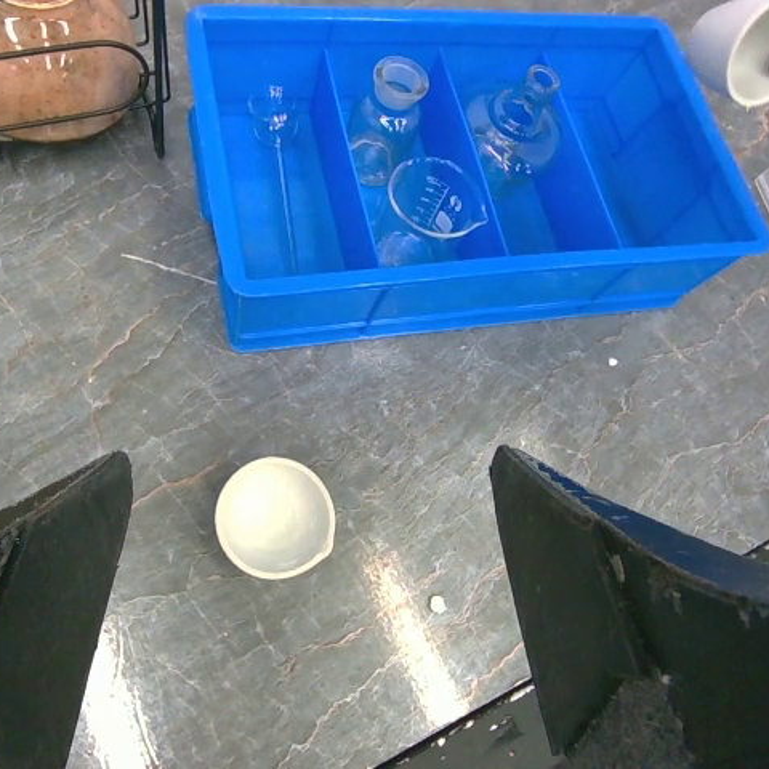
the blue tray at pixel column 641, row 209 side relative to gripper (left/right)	Right.
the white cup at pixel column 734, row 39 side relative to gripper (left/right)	Right.
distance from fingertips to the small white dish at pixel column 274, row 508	20.7 centimetres.
